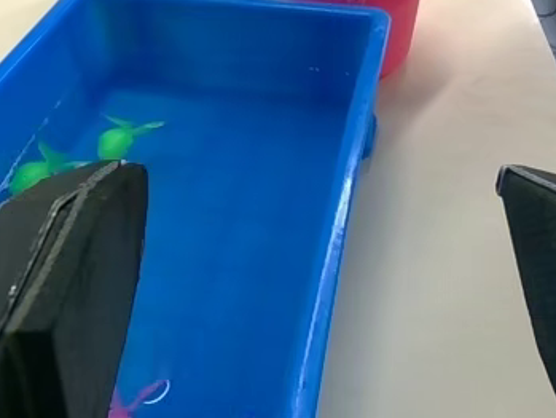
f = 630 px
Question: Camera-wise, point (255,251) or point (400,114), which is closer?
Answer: point (255,251)

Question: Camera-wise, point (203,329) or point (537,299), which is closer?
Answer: point (537,299)

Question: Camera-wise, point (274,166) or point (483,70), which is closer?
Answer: point (274,166)

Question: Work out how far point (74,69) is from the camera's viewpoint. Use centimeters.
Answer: 38.4

